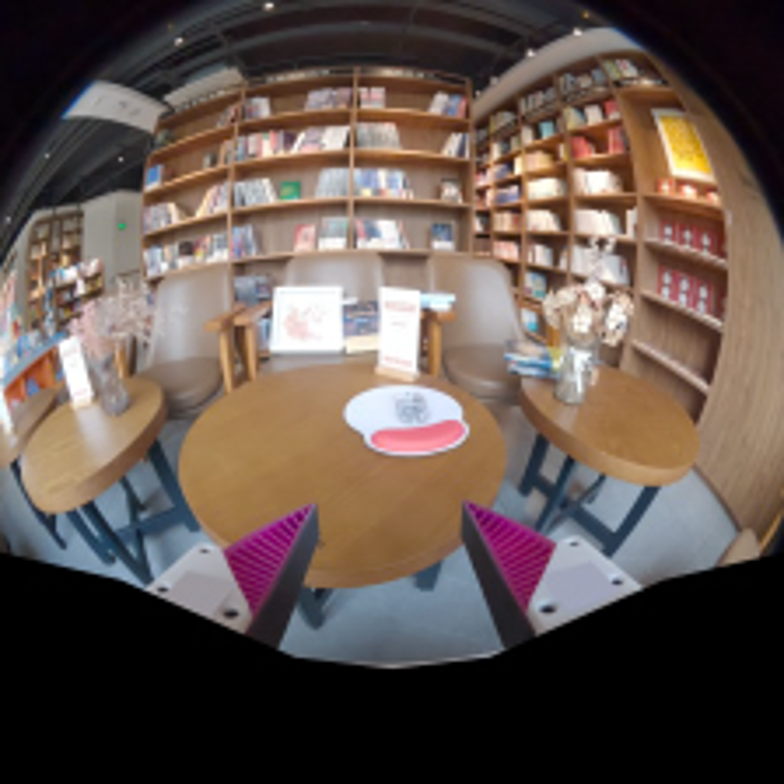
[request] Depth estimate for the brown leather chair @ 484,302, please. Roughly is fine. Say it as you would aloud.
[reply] one hundred thirty-eight centimetres
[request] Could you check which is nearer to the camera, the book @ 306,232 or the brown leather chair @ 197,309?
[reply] the brown leather chair
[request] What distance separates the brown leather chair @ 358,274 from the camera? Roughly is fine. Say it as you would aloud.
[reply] one hundred twenty-nine centimetres
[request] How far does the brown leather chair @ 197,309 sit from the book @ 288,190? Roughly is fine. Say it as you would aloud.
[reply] one hundred thirty-five centimetres
